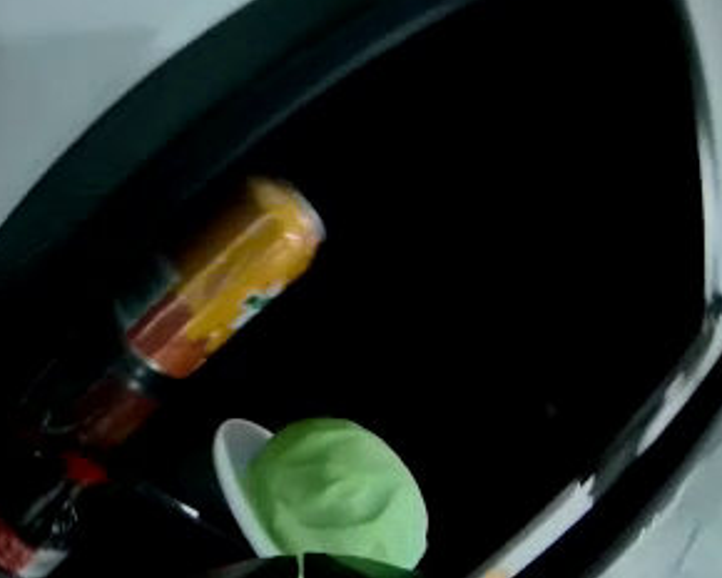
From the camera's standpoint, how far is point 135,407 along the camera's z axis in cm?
16.6

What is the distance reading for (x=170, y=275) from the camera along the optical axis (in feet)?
0.533

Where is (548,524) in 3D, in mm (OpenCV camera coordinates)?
(160, 182, 260)

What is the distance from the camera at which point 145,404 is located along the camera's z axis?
16.9 centimetres

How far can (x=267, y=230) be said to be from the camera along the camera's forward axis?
17.3cm

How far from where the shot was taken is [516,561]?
9.87 inches

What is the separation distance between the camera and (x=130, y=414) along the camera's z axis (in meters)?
0.166

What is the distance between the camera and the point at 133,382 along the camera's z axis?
0.161 meters

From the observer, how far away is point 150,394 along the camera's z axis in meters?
0.169
